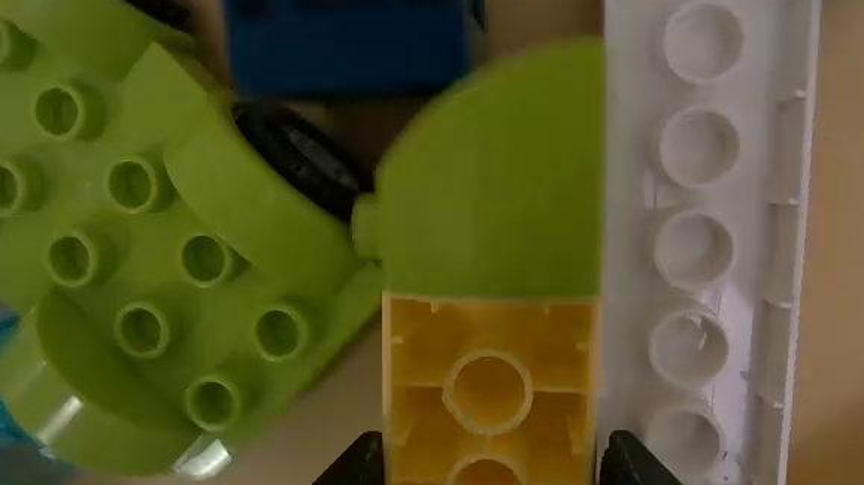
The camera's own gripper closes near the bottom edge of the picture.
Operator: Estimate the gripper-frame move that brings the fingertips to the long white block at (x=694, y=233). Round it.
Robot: Right by 3 cm, up by 3 cm, forward by 2 cm.
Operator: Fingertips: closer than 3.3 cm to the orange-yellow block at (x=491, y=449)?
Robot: Yep.
